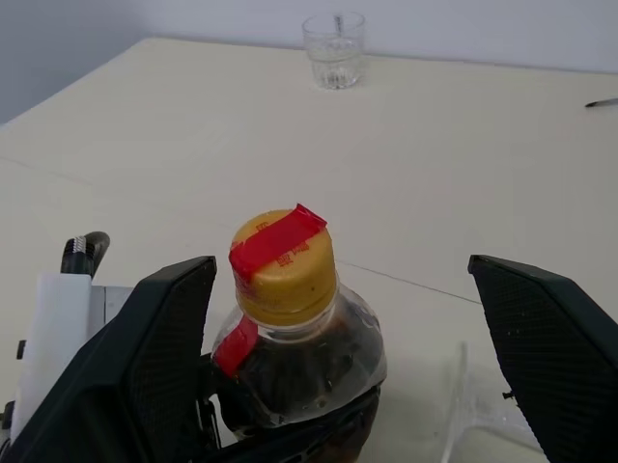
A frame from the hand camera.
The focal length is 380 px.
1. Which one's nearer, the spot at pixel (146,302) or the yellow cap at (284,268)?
the spot at pixel (146,302)
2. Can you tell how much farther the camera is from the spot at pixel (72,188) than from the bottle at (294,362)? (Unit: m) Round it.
about 0.33 meters
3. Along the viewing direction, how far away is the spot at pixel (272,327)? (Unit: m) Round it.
about 0.10 meters
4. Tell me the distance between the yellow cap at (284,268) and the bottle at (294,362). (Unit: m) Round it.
about 0.03 meters
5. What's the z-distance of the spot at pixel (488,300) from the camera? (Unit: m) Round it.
about 0.10 meters
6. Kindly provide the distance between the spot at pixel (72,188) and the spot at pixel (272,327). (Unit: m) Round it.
about 0.44 meters
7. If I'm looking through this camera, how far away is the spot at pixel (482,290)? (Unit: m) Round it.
about 0.10 meters
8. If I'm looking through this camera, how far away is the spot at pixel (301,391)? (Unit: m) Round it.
about 0.11 meters
